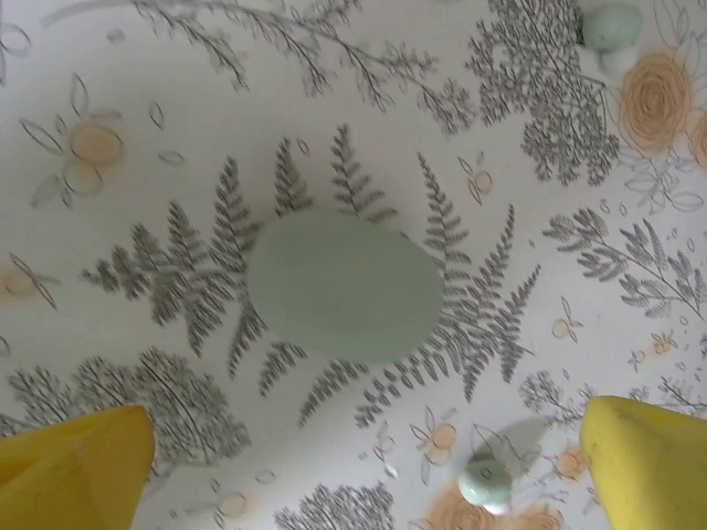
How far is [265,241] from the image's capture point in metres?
0.127

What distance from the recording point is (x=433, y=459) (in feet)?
0.559

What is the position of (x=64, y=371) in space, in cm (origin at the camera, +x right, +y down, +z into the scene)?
(-8.5, 3.1, 12.4)

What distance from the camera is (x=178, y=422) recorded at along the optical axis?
136 millimetres

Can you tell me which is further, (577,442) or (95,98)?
(577,442)

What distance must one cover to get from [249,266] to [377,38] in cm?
8.5

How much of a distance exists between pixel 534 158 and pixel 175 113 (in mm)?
128

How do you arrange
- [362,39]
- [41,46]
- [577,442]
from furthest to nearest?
[577,442], [362,39], [41,46]

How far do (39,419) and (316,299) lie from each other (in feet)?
0.288

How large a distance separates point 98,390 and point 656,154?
0.232 meters

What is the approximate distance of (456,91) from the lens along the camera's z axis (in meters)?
0.151

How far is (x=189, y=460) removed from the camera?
5.47 inches

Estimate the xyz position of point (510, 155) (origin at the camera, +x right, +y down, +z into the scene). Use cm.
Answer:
(5.8, -4.2, 16.2)

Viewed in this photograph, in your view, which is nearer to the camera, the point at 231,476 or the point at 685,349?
the point at 231,476

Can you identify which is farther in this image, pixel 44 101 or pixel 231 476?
pixel 231 476

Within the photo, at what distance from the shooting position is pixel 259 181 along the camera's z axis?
0.134 metres

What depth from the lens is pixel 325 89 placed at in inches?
5.38

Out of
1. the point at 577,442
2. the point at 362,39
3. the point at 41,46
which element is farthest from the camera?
the point at 577,442

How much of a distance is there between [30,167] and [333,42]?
9.4 cm

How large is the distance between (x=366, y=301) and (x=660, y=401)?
179 millimetres

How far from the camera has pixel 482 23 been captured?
151 mm

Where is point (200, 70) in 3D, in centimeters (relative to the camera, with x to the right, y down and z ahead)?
(-4.6, -5.7, 12.4)

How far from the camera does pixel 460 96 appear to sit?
0.499ft
